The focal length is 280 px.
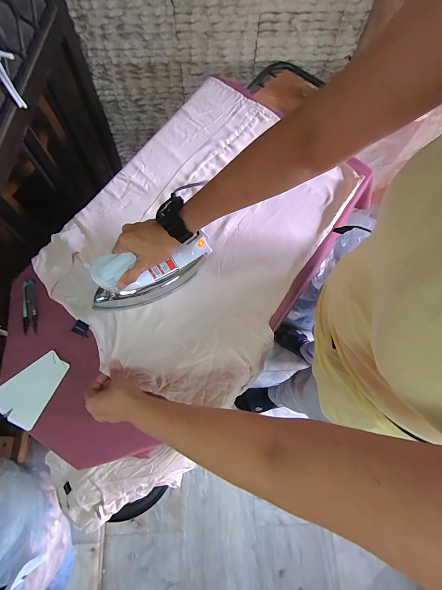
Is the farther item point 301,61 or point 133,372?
point 301,61

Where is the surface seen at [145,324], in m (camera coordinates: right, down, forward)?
(-0.143, 0.055, 0.534)

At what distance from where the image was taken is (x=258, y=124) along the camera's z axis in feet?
2.204

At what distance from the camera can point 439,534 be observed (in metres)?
0.151

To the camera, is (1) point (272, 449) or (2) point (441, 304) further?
(1) point (272, 449)

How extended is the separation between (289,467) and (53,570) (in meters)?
1.201

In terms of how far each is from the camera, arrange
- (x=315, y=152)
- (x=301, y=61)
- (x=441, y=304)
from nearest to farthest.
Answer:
(x=441, y=304) → (x=315, y=152) → (x=301, y=61)

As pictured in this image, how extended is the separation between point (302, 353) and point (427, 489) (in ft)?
3.594

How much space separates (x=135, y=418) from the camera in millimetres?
380

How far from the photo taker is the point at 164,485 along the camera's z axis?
75.6 cm

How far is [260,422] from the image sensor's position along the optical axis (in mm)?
311

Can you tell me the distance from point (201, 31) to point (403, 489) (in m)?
0.934

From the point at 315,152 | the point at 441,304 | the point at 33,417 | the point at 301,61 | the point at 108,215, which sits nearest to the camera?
the point at 441,304

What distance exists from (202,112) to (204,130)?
51mm

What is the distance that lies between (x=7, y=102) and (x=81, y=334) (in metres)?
0.431

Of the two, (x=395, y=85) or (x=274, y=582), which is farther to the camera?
(x=274, y=582)

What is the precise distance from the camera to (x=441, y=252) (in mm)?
211

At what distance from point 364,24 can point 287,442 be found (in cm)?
95.8

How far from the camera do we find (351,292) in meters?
0.355

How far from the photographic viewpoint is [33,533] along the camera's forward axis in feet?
2.863

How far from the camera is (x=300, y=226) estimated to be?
621mm

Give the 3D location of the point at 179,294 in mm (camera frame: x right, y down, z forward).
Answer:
(-82, -1, 556)

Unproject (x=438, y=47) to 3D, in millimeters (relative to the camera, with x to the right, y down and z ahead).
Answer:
(155, -176, 202)
